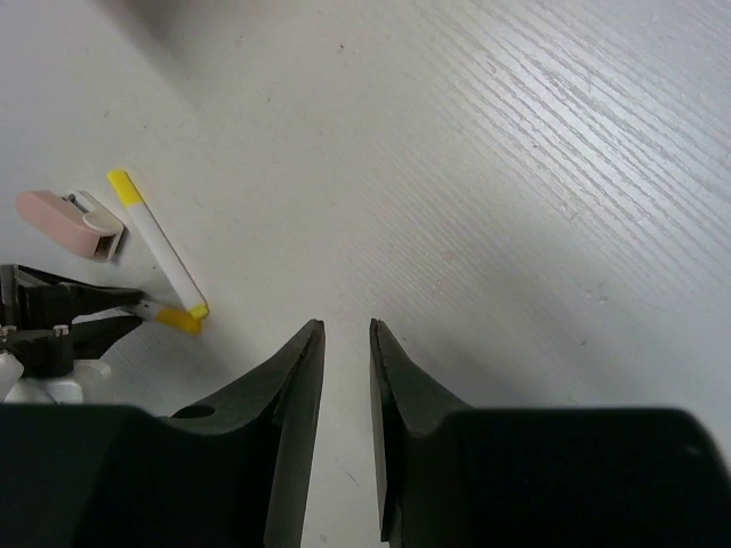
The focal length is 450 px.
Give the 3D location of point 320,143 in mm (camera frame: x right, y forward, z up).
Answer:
(-26, 256, 79)

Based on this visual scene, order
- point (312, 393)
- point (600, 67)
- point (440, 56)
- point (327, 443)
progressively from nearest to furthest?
1. point (312, 393)
2. point (600, 67)
3. point (440, 56)
4. point (327, 443)

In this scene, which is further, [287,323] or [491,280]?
[287,323]

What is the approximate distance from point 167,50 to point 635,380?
334 millimetres

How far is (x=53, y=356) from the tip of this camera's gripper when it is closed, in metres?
0.112

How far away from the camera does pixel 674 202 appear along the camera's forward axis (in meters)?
0.194

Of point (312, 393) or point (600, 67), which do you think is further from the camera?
point (600, 67)

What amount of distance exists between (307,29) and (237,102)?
61 millimetres

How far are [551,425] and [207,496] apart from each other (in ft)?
0.133

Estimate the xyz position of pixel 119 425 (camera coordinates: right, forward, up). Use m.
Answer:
(-0.019, 0.034, -0.011)

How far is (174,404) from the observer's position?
12.91 inches

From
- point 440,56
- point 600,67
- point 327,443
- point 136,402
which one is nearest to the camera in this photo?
point 600,67

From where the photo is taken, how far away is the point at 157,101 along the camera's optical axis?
0.298m

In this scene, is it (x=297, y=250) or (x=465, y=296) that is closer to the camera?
(x=465, y=296)

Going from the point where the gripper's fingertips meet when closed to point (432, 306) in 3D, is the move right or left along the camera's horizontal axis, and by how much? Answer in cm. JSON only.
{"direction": "right", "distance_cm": 4.2}

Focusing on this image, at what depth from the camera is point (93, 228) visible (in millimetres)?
304

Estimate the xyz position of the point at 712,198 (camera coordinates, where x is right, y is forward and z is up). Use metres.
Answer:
(0.148, 0.189, 0.035)

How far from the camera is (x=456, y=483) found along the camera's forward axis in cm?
3.4

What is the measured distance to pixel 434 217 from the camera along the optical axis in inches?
9.30

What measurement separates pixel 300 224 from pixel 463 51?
5.01 inches

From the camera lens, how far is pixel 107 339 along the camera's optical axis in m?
0.280

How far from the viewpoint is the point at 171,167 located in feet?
0.986

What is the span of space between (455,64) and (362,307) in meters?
0.137

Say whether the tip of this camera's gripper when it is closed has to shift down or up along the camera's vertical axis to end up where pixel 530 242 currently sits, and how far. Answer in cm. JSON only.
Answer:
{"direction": "up", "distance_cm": 3.5}

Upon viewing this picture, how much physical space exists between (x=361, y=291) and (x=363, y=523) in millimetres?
147

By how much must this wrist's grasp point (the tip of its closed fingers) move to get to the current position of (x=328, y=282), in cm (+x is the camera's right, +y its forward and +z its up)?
(-1.6, 11.6, 1.6)

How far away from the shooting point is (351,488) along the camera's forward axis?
278 millimetres
